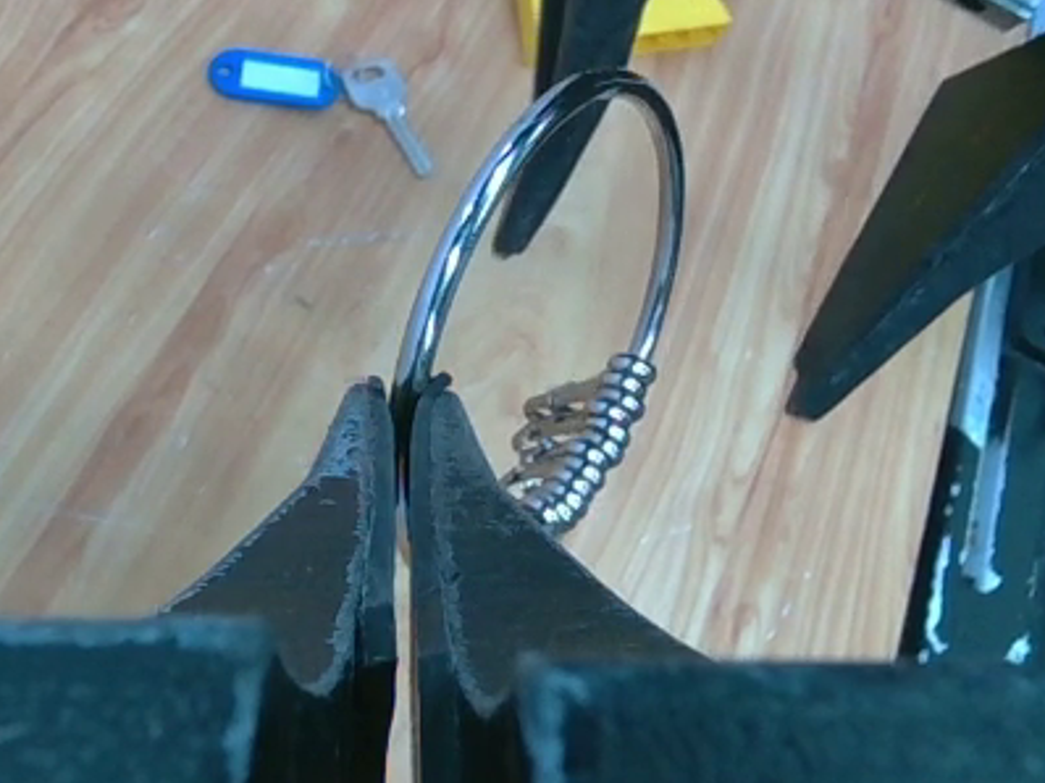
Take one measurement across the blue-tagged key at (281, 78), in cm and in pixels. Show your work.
Real size ~ 5.0 cm
Edge pixels: (208, 69), (341, 87)
Apparent size = sqrt((341 - 208)**2 + (87 - 69)**2) = 134 px
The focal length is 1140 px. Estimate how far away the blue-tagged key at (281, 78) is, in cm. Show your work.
Depth = focal length * real size / apparent size = 1140 * 5.0 / 134 = 42.5 cm
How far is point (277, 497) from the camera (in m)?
0.359
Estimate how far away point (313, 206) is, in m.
0.410
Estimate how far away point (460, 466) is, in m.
0.114
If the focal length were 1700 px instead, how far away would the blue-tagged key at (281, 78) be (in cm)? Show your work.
Depth = focal length * real size / apparent size = 1700 * 5.0 / 134 = 63.4 cm
